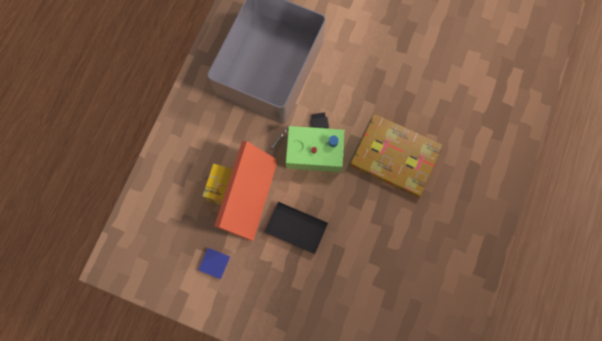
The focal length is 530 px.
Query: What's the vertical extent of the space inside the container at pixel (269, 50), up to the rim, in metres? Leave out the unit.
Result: 0.097
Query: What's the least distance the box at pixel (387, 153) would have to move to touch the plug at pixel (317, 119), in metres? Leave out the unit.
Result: 0.076
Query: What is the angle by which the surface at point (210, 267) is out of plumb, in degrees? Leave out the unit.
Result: 90
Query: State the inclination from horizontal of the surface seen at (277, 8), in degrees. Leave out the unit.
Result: 90
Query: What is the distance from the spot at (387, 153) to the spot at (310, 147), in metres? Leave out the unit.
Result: 0.164
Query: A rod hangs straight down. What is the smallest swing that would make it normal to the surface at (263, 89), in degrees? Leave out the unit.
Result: 0
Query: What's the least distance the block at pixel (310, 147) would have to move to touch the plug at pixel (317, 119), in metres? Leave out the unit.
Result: 0.008
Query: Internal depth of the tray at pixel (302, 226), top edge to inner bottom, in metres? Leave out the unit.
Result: 0.013
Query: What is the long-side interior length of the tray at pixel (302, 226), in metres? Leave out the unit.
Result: 0.109
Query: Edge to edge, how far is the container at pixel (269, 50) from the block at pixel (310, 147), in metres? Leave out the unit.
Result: 0.024
